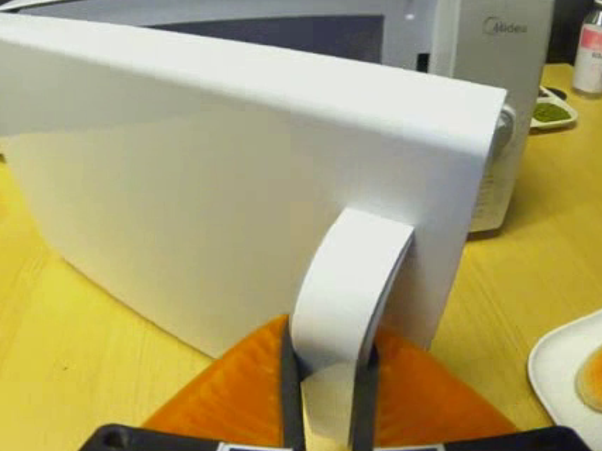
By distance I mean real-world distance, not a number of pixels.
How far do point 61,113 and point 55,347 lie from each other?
0.233m

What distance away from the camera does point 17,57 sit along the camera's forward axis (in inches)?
7.03

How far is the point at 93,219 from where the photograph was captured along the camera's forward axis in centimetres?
24.1

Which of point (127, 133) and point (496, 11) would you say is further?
point (496, 11)

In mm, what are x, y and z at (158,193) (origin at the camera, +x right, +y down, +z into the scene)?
(-58, -13, 177)

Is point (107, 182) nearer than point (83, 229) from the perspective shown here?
Yes

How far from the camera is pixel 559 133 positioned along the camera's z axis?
53.4 centimetres

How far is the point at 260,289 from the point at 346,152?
91mm

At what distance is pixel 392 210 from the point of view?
117 millimetres

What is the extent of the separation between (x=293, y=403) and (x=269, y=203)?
2.75 inches

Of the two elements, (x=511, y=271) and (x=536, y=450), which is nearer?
(x=536, y=450)

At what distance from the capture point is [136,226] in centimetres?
21.1

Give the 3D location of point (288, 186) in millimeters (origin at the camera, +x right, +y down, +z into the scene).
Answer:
(-4, -13, 131)

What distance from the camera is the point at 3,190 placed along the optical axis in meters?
0.476

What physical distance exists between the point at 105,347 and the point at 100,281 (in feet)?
0.197

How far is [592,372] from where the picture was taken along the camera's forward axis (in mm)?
257

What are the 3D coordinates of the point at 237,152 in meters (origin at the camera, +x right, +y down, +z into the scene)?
(-0.019, -0.024, 0.133)

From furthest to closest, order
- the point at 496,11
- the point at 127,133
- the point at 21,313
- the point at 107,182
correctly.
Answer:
the point at 21,313 → the point at 496,11 → the point at 107,182 → the point at 127,133

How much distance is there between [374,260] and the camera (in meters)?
0.113

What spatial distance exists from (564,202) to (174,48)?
43.9cm

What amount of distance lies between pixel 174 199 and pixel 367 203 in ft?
0.280

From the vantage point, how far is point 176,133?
143 mm

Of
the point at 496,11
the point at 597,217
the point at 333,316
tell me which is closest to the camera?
the point at 333,316
